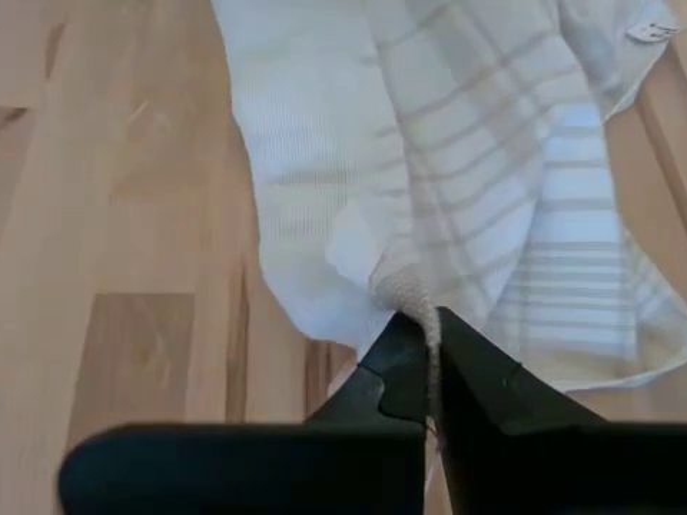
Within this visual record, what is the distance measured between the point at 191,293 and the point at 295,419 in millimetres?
76

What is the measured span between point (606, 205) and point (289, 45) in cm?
19.5

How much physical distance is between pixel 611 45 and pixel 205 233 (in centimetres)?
31.3

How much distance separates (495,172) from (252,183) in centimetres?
13.1

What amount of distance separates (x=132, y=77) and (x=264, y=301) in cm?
15.5

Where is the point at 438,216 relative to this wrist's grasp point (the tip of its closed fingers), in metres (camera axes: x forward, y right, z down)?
(0.127, 0.029, -0.040)

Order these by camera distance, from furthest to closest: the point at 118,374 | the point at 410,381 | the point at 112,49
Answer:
the point at 112,49, the point at 118,374, the point at 410,381

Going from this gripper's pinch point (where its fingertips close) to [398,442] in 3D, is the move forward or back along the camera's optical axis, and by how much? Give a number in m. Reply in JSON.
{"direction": "back", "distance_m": 0.074}

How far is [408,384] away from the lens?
68 mm

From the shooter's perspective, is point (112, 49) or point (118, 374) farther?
point (112, 49)

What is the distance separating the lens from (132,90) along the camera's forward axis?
0.270 m

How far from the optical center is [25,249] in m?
0.224

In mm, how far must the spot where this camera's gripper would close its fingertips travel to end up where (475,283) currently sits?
119

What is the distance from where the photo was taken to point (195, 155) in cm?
25.7

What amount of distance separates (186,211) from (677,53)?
1.296ft

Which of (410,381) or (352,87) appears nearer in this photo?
(410,381)

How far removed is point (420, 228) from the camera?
0.232 m

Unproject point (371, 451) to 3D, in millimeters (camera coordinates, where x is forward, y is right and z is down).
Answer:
(34, 2, 14)

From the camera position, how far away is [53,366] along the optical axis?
8.04 inches

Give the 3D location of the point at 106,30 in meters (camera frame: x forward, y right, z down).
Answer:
(0.285, -0.140, -0.134)

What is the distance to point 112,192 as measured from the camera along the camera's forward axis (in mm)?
242

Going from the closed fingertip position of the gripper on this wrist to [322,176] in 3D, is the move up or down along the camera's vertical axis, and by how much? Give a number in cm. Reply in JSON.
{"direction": "up", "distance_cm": 5.8}

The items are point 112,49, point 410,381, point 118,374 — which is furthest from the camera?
point 112,49

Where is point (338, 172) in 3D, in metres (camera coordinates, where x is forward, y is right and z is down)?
(0.225, -0.002, -0.041)

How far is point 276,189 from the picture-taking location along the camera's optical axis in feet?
0.751

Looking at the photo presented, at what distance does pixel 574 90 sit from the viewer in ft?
0.852
